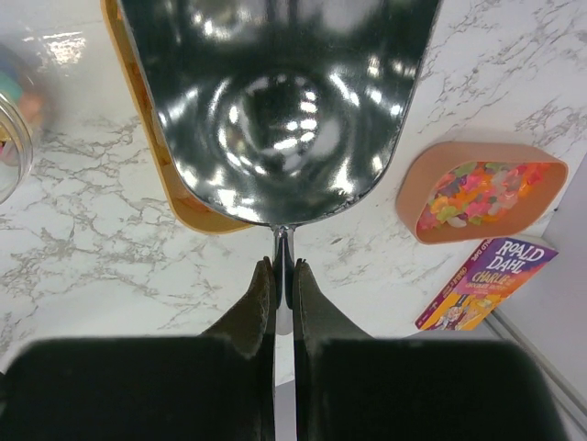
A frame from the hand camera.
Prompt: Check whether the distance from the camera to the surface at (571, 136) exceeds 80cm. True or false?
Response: False.

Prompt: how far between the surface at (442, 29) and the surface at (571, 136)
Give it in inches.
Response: About 10.1in.

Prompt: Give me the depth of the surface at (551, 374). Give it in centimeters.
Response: About 58.0cm.

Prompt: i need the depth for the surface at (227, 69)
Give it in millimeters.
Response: About 87mm.

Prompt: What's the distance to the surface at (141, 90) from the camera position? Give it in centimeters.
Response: About 21.2cm.

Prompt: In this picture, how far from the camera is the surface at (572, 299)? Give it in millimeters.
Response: About 519mm.

